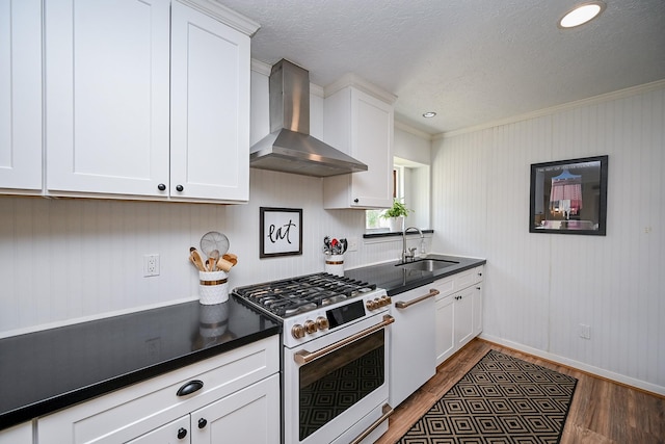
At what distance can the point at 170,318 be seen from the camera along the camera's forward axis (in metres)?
1.31

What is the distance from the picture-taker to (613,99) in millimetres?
2230

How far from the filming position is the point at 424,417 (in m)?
1.88

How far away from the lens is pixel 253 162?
1.64 metres

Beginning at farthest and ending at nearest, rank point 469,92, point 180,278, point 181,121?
point 469,92 > point 180,278 > point 181,121

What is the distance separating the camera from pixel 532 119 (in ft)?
8.70

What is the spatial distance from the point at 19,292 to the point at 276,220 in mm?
1247

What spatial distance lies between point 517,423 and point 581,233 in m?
1.66

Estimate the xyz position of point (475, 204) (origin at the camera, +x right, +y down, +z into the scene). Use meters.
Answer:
(1.58, -0.20, 3.04)

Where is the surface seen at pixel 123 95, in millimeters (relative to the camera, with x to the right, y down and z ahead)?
(-837, -507, 1099)

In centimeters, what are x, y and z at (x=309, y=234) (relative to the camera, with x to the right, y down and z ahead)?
(-18, 10, 215)

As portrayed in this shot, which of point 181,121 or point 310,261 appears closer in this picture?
point 181,121

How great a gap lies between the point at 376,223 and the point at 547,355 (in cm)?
203

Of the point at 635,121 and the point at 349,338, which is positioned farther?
the point at 635,121

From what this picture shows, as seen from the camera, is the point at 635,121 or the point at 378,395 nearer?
the point at 378,395

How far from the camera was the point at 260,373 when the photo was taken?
119 centimetres

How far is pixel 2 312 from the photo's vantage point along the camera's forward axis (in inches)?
43.0

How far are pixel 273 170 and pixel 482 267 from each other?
243 cm

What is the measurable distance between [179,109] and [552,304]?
3297 millimetres

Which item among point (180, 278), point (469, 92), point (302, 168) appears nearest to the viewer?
point (180, 278)

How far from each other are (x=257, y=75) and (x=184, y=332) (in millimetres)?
1579

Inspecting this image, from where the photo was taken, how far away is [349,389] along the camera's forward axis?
150 cm

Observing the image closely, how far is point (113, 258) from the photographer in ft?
4.36
